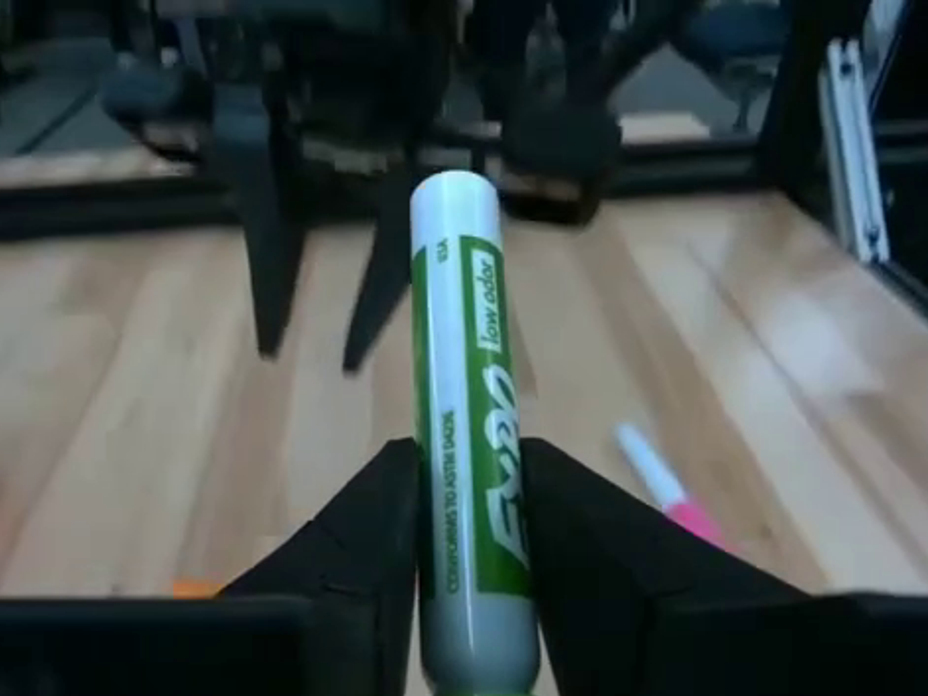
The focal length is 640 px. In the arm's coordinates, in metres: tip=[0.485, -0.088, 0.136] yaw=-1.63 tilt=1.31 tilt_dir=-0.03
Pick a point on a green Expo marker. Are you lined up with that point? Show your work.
Green Expo marker: pixel (477, 618)
Spot straight below the gripper: (473, 472)
Gap right in the picture ≈ -0.002 m
Gap up in the picture ≈ -0.029 m
Picture right, in the arm's axes = (cos(yaw), sin(yaw)) = (cos(-1.63), sin(-1.63)) = (-0.059, -0.998)
Picture up, in the arm's axes = (-sin(yaw), cos(yaw)) = (0.998, -0.059)
Move = gap right · picture right + gap up · picture up = -0.002 · (-0.059, -0.998) + (-0.029) · (0.998, -0.059) = (-0.029, 0.004) m
Goal = tip + move = (0.485, -0.088) + (-0.029, 0.004) = (0.456, -0.084) m
Length of the move = √((-0.029)² + 0.004²) = 0.029 m
Lined up (within 0.02 m)? 0.029 ≥ 0.02, so no
